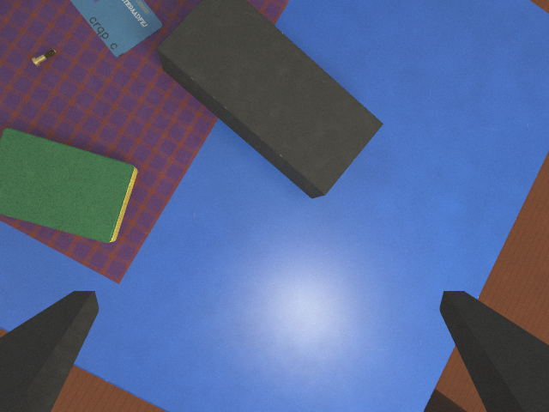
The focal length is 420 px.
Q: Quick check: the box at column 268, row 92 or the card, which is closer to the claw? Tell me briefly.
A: It would be the box.
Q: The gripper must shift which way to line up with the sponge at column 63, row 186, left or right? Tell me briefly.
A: The sponge at column 63, row 186? left.
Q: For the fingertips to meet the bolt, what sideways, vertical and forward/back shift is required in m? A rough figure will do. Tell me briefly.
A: Shift 0.20 m left, 0.02 m up and 0.31 m forward.
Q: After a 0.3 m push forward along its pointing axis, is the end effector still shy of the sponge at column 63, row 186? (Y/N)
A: N
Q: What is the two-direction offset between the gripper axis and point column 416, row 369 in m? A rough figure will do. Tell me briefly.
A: Adjust 0.14 m right and 0.27 m down.
